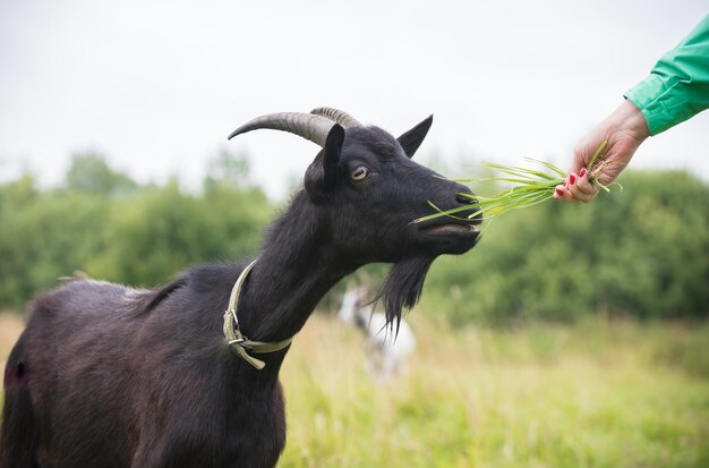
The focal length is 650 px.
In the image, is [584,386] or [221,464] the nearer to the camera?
[221,464]

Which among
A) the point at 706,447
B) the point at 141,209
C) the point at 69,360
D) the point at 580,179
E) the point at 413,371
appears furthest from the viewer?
the point at 141,209

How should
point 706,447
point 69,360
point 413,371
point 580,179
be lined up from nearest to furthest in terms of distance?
point 580,179, point 69,360, point 706,447, point 413,371

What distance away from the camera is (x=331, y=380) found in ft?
22.9

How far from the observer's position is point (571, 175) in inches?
107

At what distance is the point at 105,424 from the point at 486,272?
65.3 ft

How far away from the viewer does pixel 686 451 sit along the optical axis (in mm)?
6609

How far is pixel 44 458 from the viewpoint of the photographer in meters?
3.84

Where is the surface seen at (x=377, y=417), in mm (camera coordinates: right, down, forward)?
(243, 1922, 6809)

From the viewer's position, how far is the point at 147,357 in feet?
10.4

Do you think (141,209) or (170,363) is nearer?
(170,363)

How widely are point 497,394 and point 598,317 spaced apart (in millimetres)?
11973

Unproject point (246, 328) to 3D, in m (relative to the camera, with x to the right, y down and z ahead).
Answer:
(-0.51, 0.44, 3.06)

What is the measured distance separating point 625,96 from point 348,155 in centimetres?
119

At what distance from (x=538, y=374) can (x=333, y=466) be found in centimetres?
745

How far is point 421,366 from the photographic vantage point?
8.80 m

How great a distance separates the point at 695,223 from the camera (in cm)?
1977

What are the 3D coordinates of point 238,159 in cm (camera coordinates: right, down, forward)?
(-646, -416, 3619)

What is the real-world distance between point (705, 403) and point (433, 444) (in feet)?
18.5

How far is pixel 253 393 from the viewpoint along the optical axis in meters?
2.98

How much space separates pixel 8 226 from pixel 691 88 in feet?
101

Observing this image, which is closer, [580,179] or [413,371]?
[580,179]

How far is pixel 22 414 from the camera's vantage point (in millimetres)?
3906
